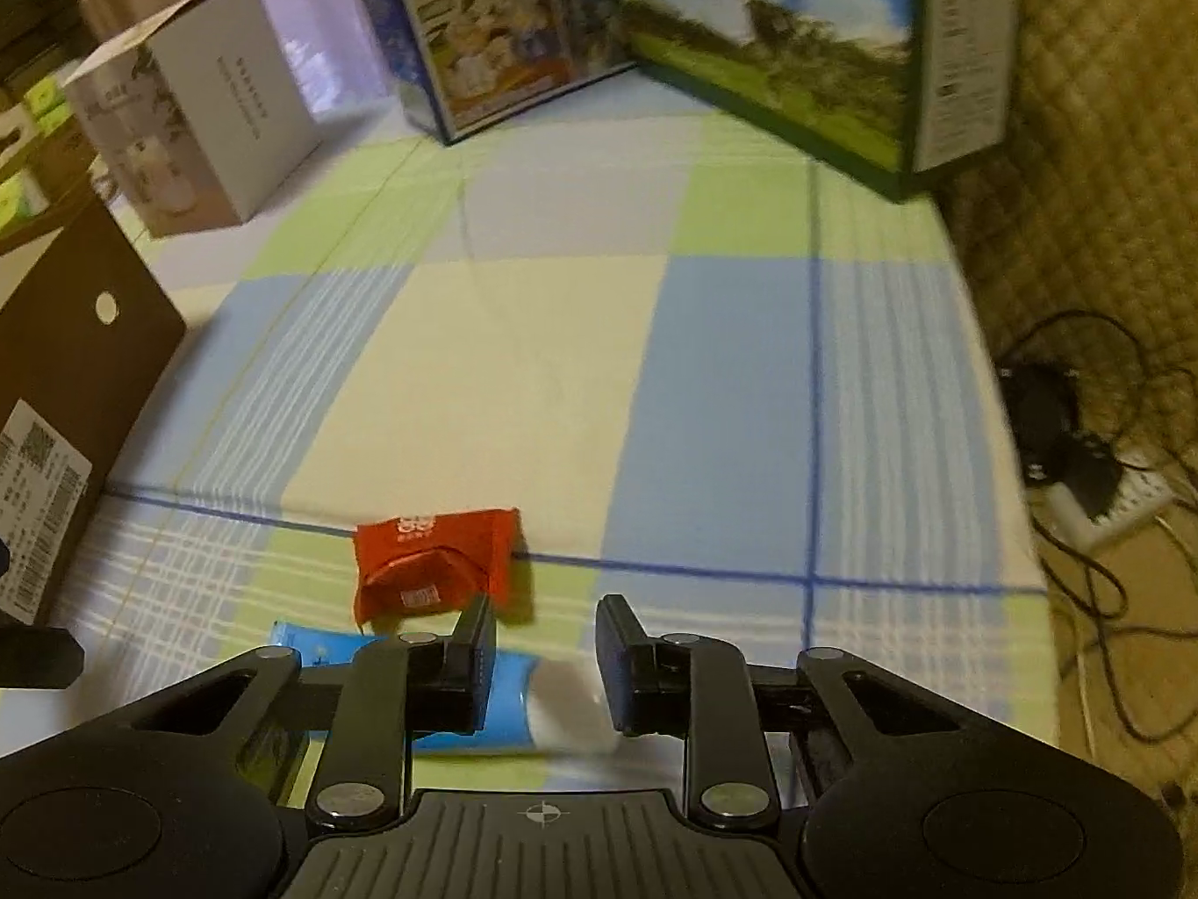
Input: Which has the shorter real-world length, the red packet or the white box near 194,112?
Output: The red packet
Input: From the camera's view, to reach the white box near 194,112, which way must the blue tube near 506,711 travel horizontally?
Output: Left
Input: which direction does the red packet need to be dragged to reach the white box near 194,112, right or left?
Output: Left
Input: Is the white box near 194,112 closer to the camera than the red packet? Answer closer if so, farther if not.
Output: Farther
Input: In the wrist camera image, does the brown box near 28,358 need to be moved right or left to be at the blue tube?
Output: Right
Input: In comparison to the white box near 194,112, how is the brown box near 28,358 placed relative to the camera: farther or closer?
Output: Closer
